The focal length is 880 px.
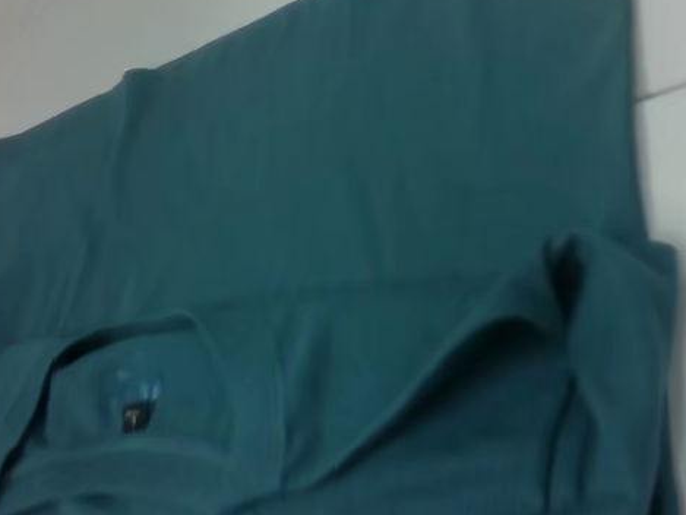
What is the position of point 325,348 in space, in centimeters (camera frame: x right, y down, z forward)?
(-0.8, 4.1, 39.3)

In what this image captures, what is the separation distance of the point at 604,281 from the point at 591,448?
0.214 feet

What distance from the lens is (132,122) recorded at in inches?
23.78

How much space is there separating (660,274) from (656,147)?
61mm

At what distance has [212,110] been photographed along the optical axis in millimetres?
554

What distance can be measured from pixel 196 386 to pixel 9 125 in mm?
398

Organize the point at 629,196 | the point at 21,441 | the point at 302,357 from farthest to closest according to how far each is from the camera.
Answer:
the point at 21,441 > the point at 302,357 > the point at 629,196

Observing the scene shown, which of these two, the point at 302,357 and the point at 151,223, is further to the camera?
the point at 151,223

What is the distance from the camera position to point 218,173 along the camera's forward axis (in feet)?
1.689

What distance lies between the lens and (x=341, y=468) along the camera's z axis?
355mm

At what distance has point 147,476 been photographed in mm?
417

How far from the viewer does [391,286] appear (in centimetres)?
39.0

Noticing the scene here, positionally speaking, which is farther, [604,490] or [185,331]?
[185,331]

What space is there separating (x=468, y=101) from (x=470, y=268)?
9.5 cm

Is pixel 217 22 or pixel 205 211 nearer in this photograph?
pixel 205 211

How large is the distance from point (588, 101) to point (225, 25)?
1.000 feet

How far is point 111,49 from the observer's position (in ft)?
2.262

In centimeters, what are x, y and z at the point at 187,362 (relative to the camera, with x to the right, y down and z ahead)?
(-7.7, 5.2, 44.3)

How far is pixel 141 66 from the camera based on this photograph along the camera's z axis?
64.5 centimetres

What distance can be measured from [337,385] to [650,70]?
0.186 m

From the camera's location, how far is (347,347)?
1.267 feet

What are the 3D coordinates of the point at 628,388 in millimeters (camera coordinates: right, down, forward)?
(96, 44, 300)

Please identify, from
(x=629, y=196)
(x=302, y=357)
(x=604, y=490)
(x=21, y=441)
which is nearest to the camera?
(x=604, y=490)
